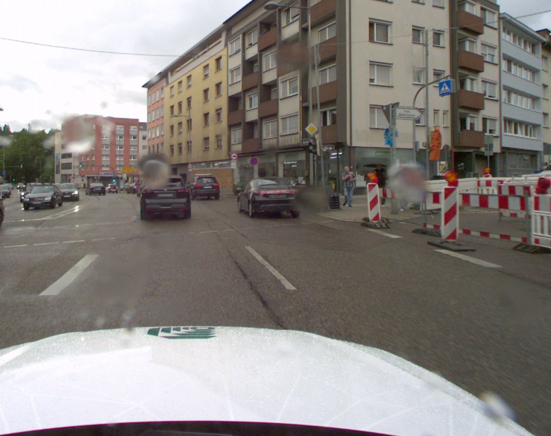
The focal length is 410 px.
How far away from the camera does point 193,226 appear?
12258mm

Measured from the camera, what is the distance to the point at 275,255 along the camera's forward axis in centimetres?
799

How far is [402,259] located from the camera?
308 inches

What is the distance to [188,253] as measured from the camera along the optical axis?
26.1 ft

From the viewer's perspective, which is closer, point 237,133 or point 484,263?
point 484,263

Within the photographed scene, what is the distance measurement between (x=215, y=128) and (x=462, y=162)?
22395 millimetres

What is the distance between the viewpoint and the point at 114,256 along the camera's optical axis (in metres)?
7.54

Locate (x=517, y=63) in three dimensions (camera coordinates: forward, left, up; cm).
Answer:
(4310, -2137, 1424)

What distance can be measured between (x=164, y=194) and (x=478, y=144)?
28.5m

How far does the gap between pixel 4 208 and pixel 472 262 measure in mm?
12697

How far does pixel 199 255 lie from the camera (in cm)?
776

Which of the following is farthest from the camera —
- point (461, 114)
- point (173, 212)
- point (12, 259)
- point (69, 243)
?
point (461, 114)

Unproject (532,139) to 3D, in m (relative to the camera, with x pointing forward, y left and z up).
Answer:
(43.64, -22.33, 7.38)

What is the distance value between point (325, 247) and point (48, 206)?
18477 millimetres

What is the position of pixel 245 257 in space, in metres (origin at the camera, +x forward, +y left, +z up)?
(7.75, 0.63, -0.71)

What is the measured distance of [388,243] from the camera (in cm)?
939

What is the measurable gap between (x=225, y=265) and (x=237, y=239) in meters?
2.83

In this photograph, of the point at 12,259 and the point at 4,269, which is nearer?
the point at 4,269

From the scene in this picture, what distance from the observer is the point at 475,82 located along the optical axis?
3579 cm

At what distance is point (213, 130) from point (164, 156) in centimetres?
1812

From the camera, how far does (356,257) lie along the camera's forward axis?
25.9 ft

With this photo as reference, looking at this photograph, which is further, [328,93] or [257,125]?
[257,125]

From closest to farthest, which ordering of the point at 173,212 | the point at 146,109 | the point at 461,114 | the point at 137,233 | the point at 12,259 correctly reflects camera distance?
the point at 12,259
the point at 137,233
the point at 173,212
the point at 461,114
the point at 146,109
